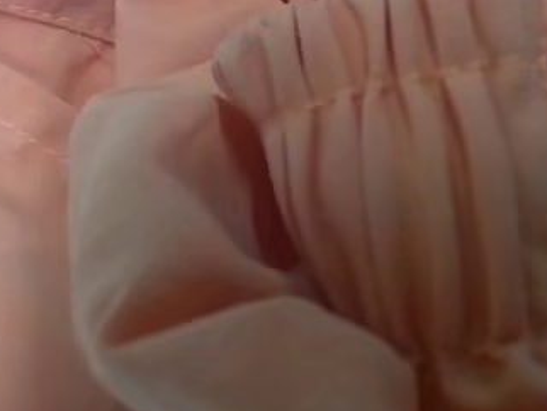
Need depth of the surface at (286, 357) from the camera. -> About 8.2 centimeters from the camera.
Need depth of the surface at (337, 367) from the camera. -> About 8.2 centimeters from the camera.
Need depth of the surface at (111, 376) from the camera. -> About 8.4 centimeters from the camera.
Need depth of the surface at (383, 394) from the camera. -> About 8.3 centimeters from the camera.
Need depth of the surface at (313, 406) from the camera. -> About 8.1 centimeters from the camera.
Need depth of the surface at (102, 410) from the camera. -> About 12.8 centimeters from the camera.
